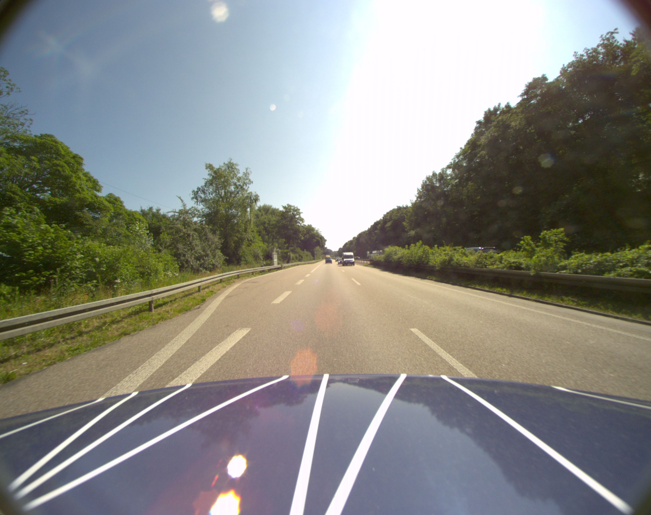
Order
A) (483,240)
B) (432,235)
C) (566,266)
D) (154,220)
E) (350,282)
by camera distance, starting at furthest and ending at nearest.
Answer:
(432,235), (154,220), (483,240), (350,282), (566,266)

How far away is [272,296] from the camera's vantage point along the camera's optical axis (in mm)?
10222

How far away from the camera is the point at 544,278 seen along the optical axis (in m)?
7.22

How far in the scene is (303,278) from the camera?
18.9 metres

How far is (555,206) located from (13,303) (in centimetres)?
3504

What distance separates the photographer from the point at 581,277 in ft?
20.9

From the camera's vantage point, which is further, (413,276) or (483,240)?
(483,240)

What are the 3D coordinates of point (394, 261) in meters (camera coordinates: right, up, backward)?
(6.65, -0.15, -22.45)

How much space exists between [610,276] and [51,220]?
30.3 meters

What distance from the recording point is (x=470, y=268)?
11.1m

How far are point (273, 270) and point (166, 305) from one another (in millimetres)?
22279

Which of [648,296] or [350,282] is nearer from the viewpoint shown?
[648,296]

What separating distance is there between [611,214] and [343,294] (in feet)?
80.6

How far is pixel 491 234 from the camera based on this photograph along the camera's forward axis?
33226mm

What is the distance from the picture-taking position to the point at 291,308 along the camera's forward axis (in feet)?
25.5

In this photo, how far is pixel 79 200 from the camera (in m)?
18.1

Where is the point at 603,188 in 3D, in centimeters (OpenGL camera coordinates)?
(2240, 578, -1848)

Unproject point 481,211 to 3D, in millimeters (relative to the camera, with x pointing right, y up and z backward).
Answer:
(26624, 8315, -39409)

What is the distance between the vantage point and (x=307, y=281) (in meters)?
16.6

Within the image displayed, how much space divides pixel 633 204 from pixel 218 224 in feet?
116

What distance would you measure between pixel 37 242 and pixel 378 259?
2891cm

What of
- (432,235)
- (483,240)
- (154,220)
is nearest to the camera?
(483,240)

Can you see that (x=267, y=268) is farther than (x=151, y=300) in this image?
Yes
